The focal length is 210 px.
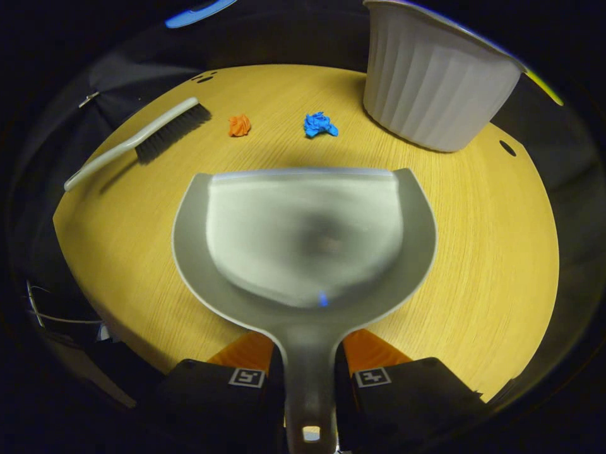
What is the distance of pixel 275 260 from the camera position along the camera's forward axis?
161 millimetres

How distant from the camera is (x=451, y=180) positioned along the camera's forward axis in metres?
0.194

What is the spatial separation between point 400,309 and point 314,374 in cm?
10.0

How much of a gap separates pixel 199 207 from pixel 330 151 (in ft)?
0.515

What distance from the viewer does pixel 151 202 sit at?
199 mm

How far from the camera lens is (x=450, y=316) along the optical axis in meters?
0.132

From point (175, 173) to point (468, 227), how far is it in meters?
0.358

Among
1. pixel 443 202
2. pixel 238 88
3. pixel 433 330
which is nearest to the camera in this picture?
pixel 433 330

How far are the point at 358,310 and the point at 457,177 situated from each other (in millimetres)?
223

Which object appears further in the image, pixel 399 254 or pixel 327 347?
pixel 399 254

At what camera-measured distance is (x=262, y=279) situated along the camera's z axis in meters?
0.155

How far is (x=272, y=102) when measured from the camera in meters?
0.275

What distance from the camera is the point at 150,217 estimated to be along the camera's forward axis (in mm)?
189

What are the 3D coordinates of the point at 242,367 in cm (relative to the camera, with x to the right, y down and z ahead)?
(-3.1, 7.9, 7.4)

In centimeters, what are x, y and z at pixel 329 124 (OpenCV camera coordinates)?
(3.3, -14.9, 22.6)

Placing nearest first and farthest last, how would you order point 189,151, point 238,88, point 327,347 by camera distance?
1. point 327,347
2. point 189,151
3. point 238,88

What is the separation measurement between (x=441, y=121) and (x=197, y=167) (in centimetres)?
29.5

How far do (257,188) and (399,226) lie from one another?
0.434ft

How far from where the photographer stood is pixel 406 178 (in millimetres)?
156

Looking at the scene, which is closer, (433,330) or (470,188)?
(433,330)

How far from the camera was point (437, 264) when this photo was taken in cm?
15.4

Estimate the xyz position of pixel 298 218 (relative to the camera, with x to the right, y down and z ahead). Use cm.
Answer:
(-0.4, -0.8, 17.2)

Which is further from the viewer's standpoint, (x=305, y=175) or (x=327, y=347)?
(x=305, y=175)
